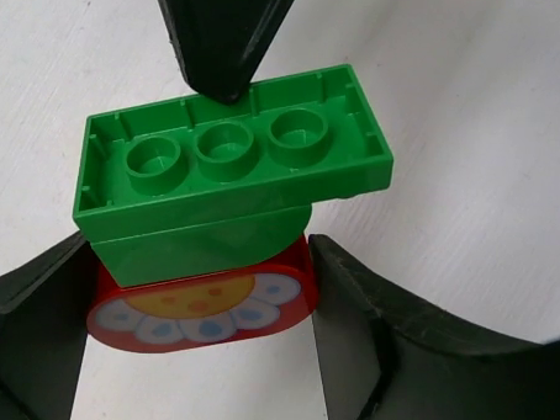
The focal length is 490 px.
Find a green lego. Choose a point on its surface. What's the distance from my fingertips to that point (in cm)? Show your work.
Where the fingertips would meet: at (202, 245), depth ≈ 14.9 cm
Green lego: at (197, 186), depth ≈ 10.4 cm
Forward = object depth − fingertip depth = 10.4 − 14.9 = -4.5 cm
Right of the fingertips ≈ 0.1 cm
Down from the fingertips ≈ -1.8 cm
Total distance = √(forward² + right² + down²) = √((-4.5)² + 0.1² + (-1.8)²) = 4.8 cm
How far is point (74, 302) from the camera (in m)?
0.123
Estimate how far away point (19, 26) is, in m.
0.366
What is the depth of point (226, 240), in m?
0.112
